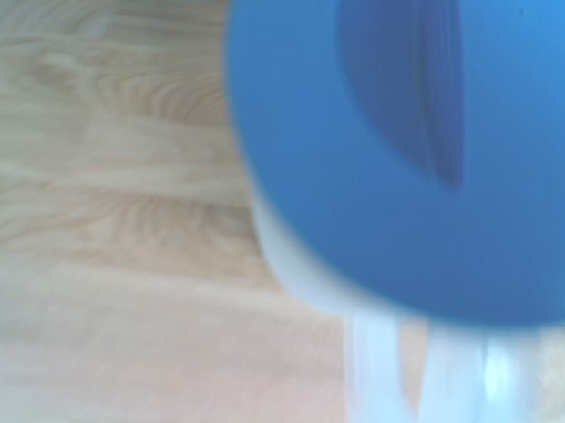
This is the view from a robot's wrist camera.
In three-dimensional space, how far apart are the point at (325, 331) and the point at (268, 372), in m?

Straight line: 0.044 m.

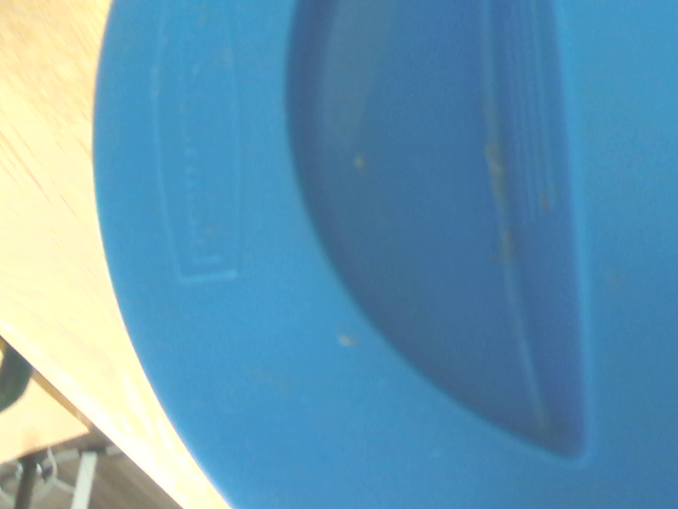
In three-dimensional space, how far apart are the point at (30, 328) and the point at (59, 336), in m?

Straight line: 0.018 m.

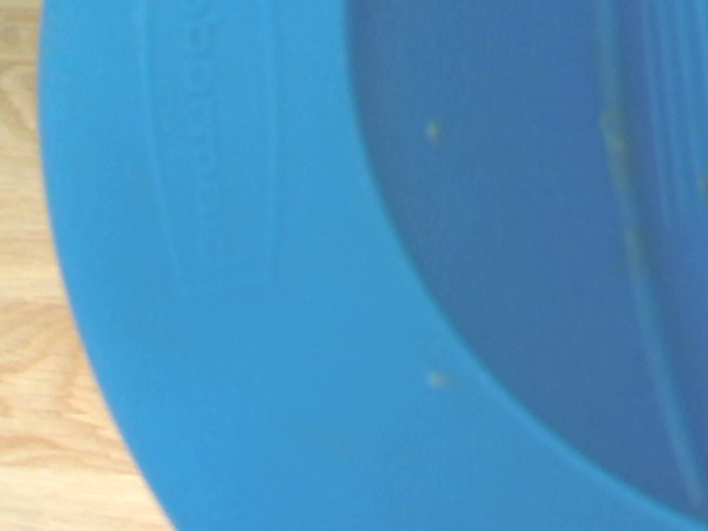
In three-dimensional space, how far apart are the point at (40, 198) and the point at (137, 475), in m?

Straight line: 0.092 m.

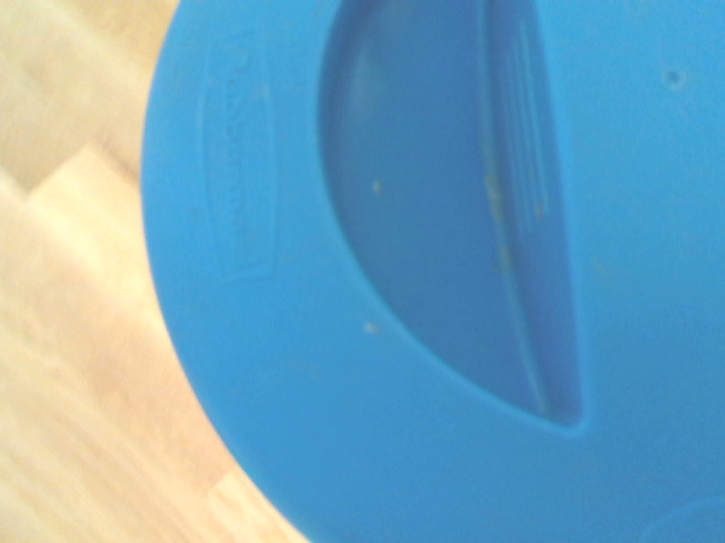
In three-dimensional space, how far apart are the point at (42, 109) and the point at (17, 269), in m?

Straight line: 0.096 m.

